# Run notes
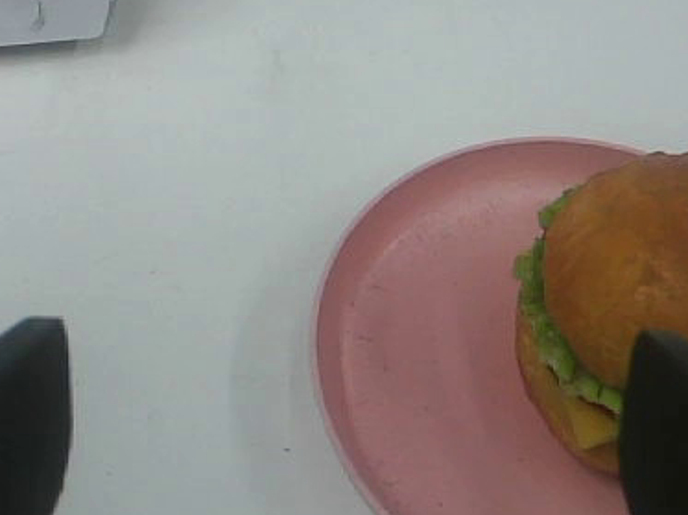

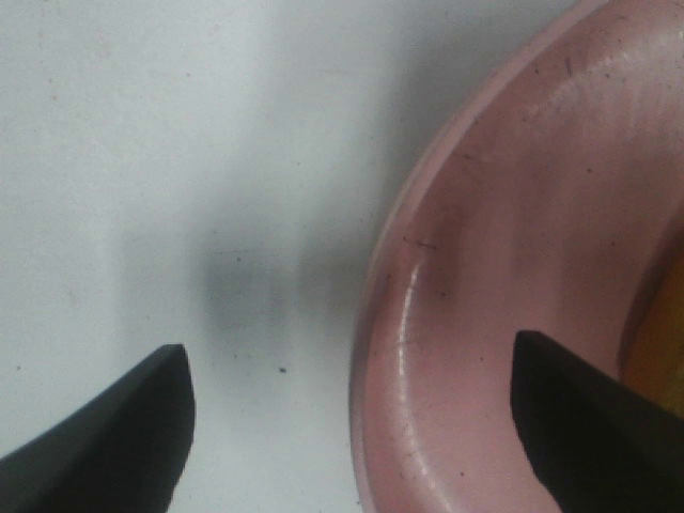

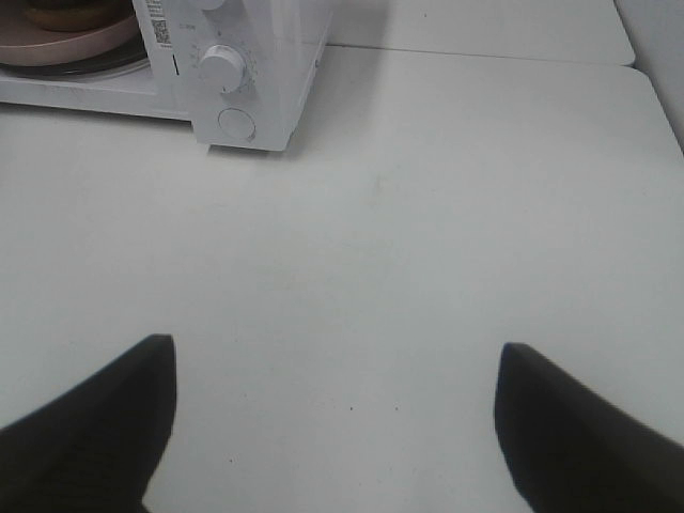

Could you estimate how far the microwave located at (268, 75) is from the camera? 46.8 cm.
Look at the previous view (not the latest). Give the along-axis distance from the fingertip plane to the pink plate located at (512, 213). 3.7 cm from the fingertips.
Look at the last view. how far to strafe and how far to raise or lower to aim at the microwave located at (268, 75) 5.7 cm to the left and 3.7 cm up, then it's aligned.
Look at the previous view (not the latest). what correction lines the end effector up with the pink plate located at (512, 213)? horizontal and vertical Approximately 4.7 cm to the right and 2.6 cm up.
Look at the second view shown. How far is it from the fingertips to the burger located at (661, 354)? Close to 8.7 cm.
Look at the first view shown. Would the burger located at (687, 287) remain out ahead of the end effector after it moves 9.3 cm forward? Yes
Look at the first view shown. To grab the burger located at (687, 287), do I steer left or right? The burger located at (687, 287)? right.
